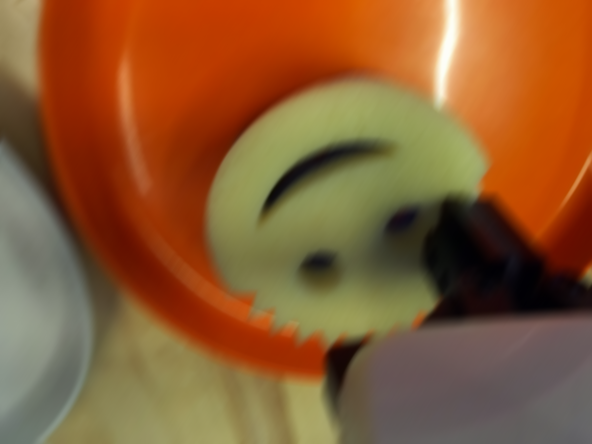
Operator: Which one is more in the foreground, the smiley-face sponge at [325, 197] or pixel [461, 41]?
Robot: smiley-face sponge at [325, 197]
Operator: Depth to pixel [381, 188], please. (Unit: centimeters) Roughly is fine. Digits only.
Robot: 15
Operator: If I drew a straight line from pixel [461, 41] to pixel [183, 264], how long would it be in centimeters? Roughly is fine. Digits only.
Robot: 15
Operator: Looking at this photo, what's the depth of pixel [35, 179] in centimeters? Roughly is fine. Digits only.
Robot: 18
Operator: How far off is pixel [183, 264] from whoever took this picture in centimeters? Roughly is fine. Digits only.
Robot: 20
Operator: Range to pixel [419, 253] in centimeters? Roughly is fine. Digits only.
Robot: 16
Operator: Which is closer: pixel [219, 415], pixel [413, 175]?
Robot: pixel [413, 175]
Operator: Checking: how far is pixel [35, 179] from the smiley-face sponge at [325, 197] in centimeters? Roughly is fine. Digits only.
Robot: 12
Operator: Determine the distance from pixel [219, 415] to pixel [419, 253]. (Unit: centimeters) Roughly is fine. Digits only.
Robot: 17
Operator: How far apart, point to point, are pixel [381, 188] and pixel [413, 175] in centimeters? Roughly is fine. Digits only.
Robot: 1
